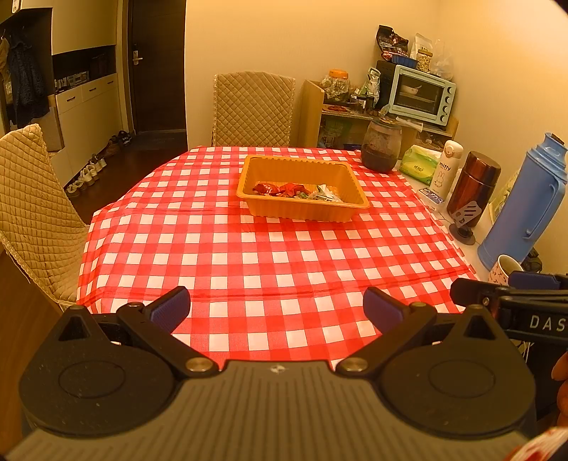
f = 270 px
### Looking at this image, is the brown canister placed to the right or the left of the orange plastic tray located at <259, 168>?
right

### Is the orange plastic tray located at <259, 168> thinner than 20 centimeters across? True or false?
False.

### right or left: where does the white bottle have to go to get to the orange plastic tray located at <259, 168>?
left

